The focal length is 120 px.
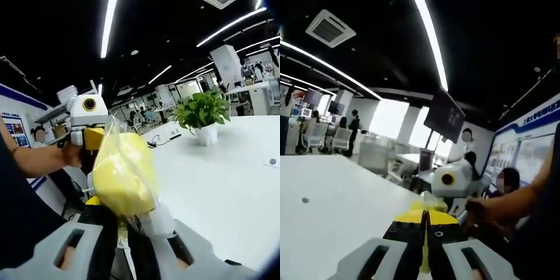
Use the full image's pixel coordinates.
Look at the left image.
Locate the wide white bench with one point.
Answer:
(238, 187)

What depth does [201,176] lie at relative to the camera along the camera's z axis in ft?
1.519

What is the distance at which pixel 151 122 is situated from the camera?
19.204 feet

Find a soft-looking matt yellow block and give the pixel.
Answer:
[121,174]

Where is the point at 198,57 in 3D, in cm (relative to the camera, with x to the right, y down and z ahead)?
(294.9, -386.1, 442.8)

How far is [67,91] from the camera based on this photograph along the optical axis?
2.000 meters

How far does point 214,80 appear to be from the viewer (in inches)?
177.96

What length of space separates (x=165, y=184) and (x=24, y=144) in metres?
2.184

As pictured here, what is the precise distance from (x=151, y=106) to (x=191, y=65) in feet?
9.886

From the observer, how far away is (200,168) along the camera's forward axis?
52.2 centimetres

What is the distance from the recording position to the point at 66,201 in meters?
1.975

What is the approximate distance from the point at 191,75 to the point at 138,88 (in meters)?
2.733

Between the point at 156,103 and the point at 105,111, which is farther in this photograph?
the point at 156,103

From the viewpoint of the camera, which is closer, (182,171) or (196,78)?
(182,171)

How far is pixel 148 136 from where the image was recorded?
156.6 centimetres

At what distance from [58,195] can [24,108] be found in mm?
1940

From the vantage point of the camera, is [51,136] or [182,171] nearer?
[182,171]

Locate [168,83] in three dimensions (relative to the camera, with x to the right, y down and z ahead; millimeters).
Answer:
(1423, -2661, 5352)

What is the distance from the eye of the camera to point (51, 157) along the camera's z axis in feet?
0.867
